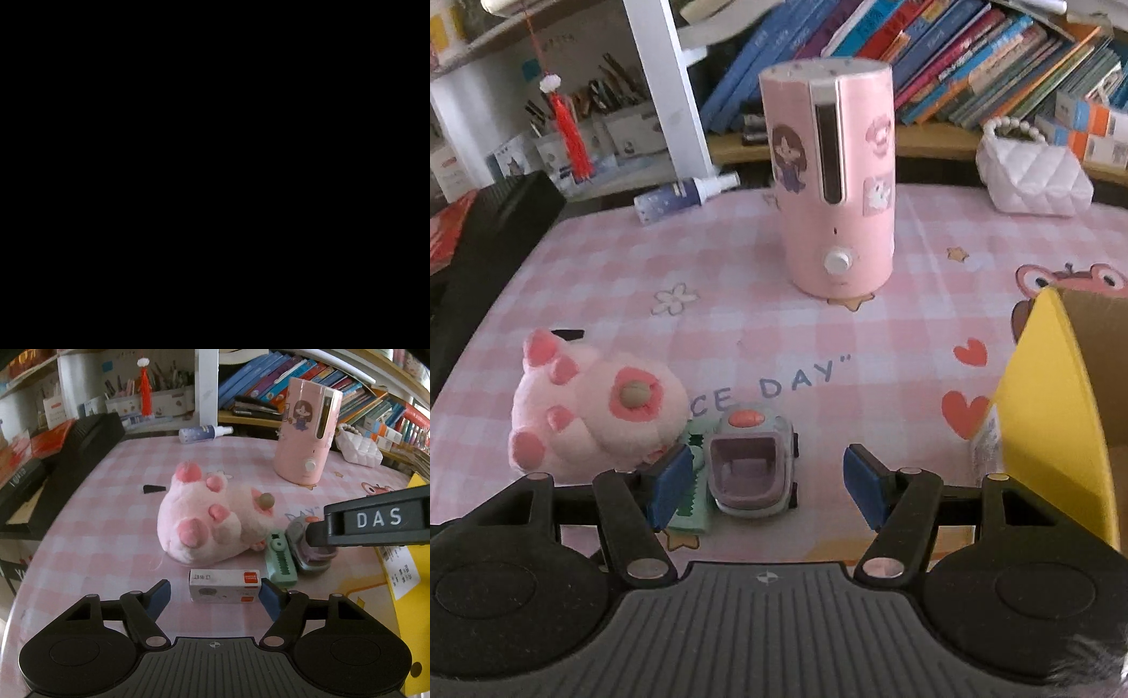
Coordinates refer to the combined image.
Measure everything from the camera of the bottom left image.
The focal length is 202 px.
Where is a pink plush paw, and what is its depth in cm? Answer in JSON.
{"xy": [212, 524], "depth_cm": 15.0}
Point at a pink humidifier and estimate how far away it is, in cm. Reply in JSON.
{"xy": [309, 432], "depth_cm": 23.2}
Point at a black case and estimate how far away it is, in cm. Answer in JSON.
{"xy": [78, 456], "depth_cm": 29.0}
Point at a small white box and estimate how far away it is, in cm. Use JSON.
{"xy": [224, 585], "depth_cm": 14.8}
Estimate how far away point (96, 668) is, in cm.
4.2
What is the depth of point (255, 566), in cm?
19.4
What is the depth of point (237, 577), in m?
0.151
